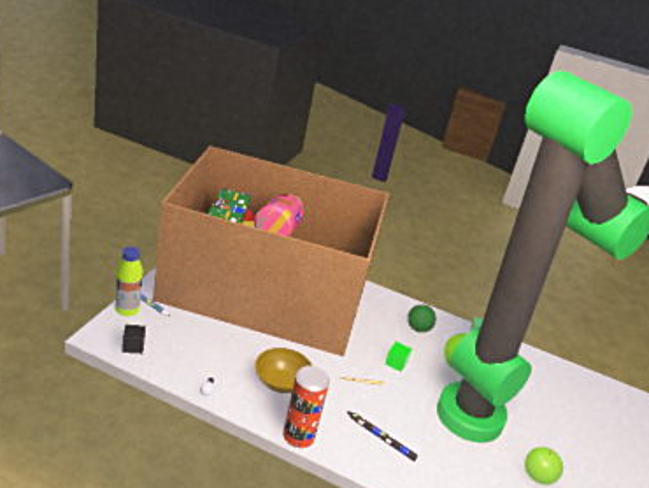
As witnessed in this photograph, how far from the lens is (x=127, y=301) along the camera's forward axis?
1.354 meters

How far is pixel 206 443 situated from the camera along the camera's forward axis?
206.0cm

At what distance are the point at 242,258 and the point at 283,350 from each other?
17.7 cm

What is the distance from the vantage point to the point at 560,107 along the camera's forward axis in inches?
38.09

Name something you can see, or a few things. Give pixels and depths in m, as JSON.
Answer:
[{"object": "jar", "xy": [281, 215], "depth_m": 1.338}, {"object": "can", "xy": [306, 406], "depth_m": 1.139}, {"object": "bottle", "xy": [128, 283], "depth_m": 1.333}, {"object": "bowl", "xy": [279, 367], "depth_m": 1.331}]

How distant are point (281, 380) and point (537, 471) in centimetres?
44.2

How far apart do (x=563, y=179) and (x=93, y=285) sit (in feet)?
6.208

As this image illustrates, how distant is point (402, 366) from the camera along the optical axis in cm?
138.5

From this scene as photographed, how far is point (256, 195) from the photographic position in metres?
1.559

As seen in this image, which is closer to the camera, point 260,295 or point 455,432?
point 455,432

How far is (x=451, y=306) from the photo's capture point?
2.834 meters

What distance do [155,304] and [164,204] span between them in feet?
0.686

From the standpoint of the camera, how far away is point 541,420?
53.48 inches

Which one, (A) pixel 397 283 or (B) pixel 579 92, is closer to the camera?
(B) pixel 579 92

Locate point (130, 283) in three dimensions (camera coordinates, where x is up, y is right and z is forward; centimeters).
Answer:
(-7.1, -34.9, 133.4)

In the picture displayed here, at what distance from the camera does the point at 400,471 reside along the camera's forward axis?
3.922ft

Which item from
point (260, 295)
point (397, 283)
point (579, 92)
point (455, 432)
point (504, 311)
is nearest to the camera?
point (579, 92)

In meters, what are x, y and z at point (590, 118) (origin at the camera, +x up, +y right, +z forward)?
(0.156, 0.330, 0.940)
